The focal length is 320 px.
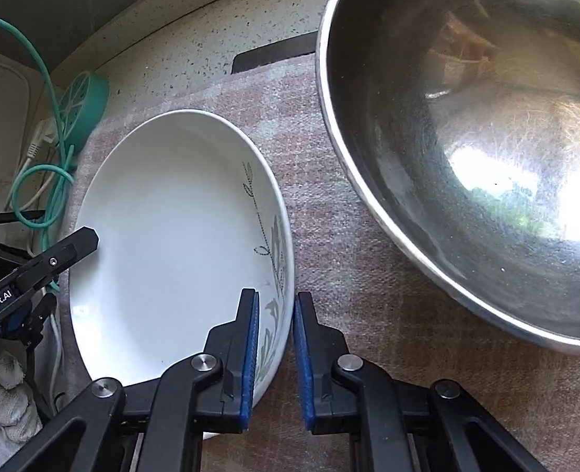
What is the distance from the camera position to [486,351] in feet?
0.346

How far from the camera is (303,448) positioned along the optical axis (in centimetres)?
13.4

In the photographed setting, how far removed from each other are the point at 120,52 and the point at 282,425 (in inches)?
17.80

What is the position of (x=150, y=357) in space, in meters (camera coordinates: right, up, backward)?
(-0.083, -0.075, -0.172)

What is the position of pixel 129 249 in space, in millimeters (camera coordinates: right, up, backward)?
(-105, -10, -194)

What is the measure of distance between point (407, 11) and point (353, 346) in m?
0.130

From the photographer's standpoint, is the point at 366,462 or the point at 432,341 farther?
the point at 432,341

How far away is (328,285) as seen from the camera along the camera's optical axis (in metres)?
0.141

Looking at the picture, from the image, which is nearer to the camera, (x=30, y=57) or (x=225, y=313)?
(x=225, y=313)

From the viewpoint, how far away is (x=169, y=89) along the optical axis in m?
0.268

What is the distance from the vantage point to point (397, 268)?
0.420ft

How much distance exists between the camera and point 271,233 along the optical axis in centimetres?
14.3

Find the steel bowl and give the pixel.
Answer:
(504,139)

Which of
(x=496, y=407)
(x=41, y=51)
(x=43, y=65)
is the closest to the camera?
(x=496, y=407)

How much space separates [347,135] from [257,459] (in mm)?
165

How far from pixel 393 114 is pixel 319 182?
0.068 metres

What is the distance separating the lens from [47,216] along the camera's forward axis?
0.318m

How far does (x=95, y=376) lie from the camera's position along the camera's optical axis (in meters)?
0.163
